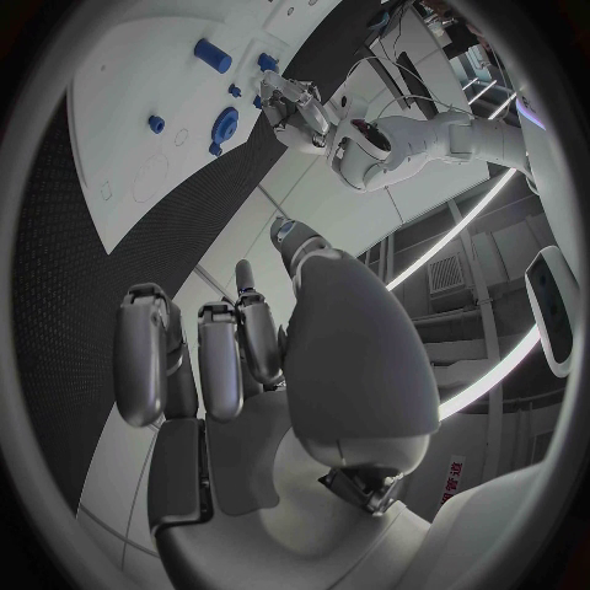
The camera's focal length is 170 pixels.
The range from the camera to point 336,200 is 5ft.
Point 352,234 lies at a distance from point 242,160 of about 5ft.
Measured from the camera, point 432,237 is 10ft away.
